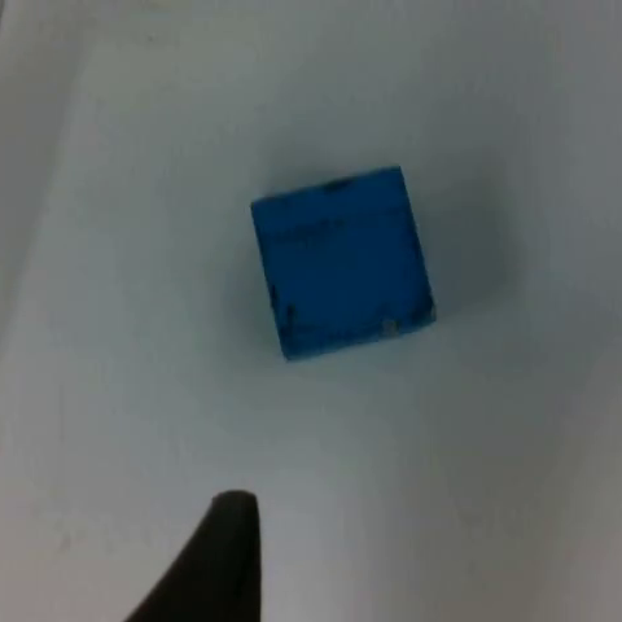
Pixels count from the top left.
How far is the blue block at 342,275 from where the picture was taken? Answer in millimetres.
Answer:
250 mm
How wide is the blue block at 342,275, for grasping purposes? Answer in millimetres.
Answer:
50 mm
